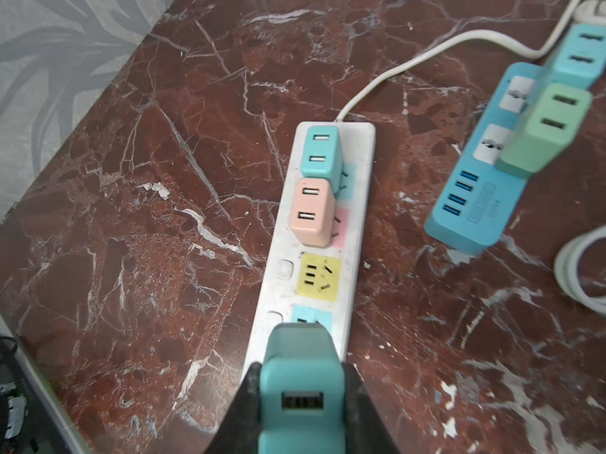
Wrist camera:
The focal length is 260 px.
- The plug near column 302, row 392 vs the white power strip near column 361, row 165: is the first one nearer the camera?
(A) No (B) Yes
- B
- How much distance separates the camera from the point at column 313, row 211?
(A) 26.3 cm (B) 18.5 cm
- B
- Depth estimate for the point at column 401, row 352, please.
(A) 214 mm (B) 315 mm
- A
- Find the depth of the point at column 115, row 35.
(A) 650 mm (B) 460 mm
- B
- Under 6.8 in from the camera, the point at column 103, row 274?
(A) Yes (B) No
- B
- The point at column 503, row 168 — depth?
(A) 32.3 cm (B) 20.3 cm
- B
